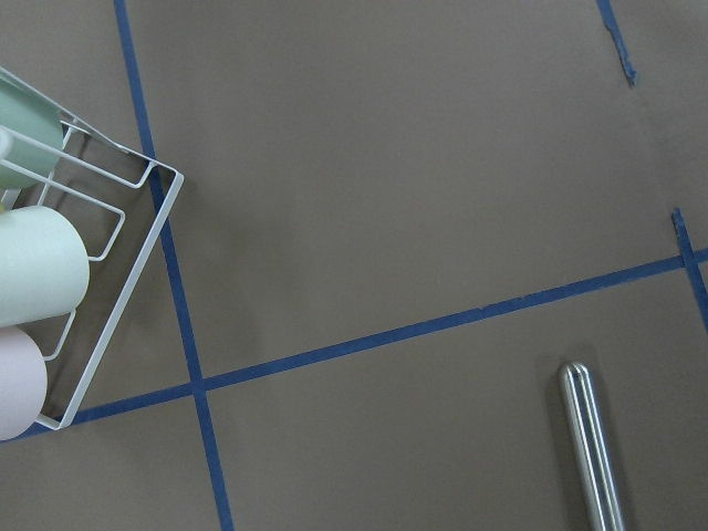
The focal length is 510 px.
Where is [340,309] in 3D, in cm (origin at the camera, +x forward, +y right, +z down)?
(41.3, -1.2, 3.3)

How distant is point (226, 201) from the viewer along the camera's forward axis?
42.8cm

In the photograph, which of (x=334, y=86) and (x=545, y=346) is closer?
(x=545, y=346)

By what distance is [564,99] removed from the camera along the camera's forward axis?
419 mm

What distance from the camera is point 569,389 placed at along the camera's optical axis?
1.269 ft

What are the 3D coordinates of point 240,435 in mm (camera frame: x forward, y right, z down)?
(407, -90, 132)

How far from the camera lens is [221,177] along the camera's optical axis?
431 millimetres

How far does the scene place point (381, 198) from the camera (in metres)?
0.42

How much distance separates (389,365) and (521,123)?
22.3cm

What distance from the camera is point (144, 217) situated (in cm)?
43.1

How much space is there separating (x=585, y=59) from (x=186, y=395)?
42.5 cm

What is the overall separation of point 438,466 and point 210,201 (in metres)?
0.28

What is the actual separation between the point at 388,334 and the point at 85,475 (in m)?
0.27

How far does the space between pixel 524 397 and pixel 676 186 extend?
206 mm

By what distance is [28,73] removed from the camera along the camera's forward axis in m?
0.45

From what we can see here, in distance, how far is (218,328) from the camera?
0.42 m

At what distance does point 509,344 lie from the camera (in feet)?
1.32

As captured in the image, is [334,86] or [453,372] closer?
[453,372]

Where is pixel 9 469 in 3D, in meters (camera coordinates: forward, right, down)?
(0.416, -0.281, 0.164)

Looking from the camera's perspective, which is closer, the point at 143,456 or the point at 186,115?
the point at 143,456

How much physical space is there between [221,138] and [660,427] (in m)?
0.42
